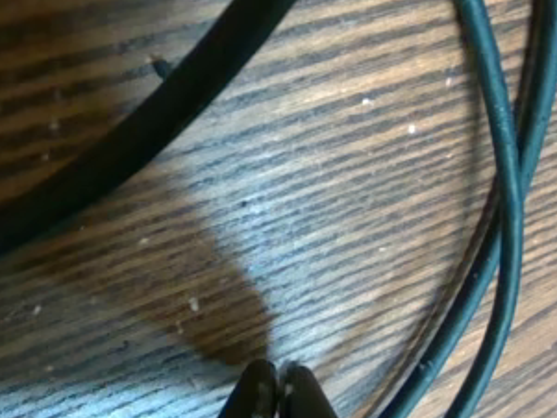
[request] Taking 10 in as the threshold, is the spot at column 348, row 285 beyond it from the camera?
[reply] No.
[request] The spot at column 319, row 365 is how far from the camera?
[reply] Roughly 4.3 in.
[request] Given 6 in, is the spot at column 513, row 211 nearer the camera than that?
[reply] Yes.
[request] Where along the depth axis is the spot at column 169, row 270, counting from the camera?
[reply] Roughly 3.5 in.
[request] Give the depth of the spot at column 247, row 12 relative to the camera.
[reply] Roughly 2.9 in.
